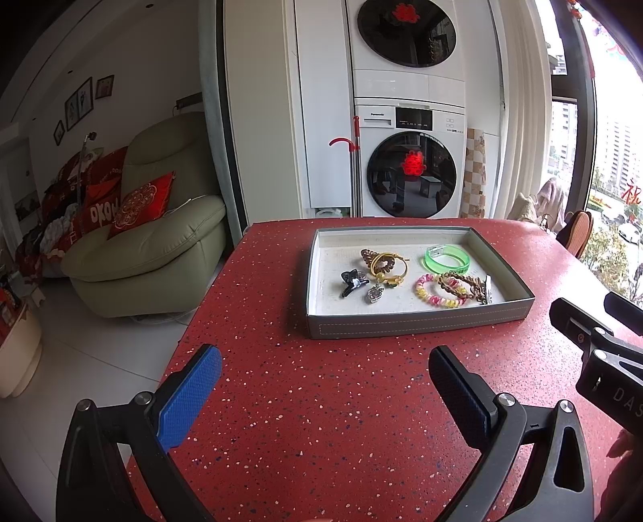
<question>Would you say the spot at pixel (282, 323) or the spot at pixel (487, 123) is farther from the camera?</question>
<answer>spot at pixel (487, 123)</answer>
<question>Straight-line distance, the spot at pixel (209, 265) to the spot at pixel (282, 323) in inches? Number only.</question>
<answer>31.6</answer>
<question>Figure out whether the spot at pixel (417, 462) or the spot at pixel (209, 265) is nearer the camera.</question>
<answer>spot at pixel (417, 462)</answer>
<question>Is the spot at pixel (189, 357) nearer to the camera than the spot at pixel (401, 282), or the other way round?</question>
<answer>spot at pixel (189, 357)</answer>
